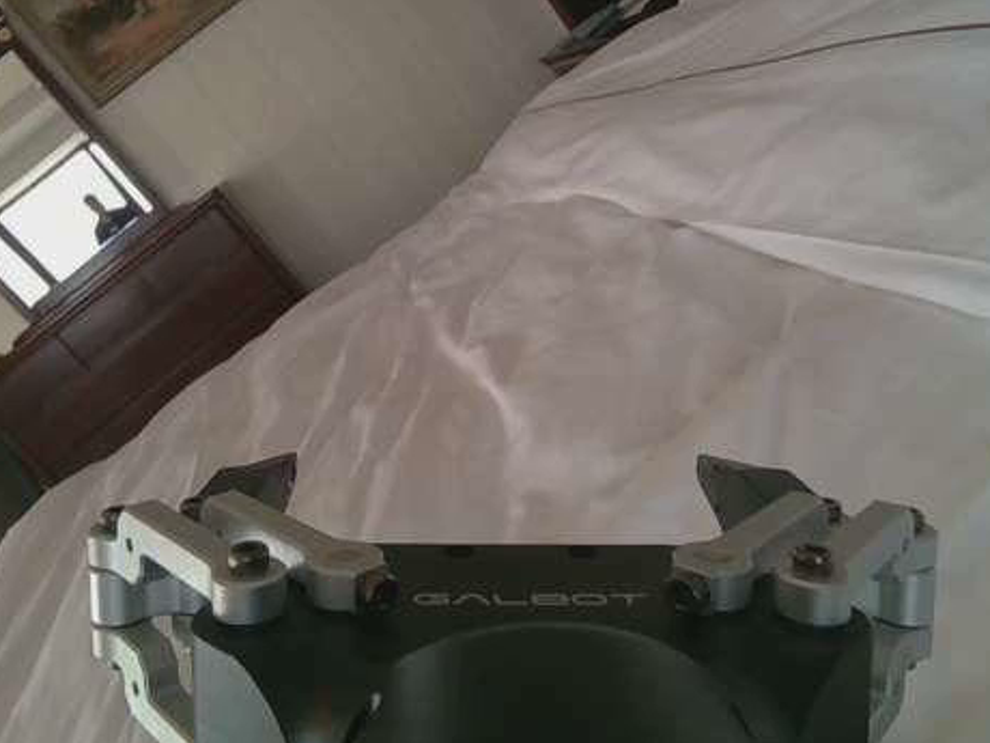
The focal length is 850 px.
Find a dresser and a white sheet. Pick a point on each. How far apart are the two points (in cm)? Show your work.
Dresser: pixel (179, 291), depth ~ 299.4 cm
White sheet: pixel (859, 265), depth ~ 51.1 cm
Offset in the image plane ~ 124.2 cm
Depth offset = 299.4 - 51.1 = 248.3 cm
Straight-line distance = sqrt(offset in the image plane**2 + depth offset**2) = sqrt(124.2**2 + 248.3**2) = 277.6 cm
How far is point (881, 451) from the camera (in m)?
0.393
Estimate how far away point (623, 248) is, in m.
0.786
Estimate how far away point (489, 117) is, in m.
3.634
